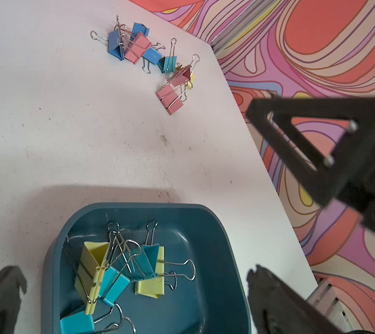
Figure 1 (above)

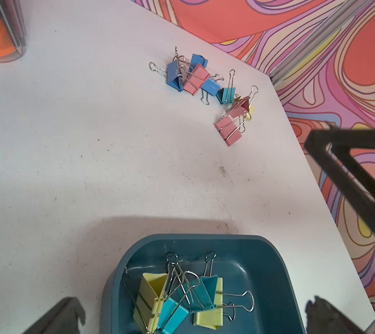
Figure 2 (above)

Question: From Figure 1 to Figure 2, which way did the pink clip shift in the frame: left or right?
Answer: right

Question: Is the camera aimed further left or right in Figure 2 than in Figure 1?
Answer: left

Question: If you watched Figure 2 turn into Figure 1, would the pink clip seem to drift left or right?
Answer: left

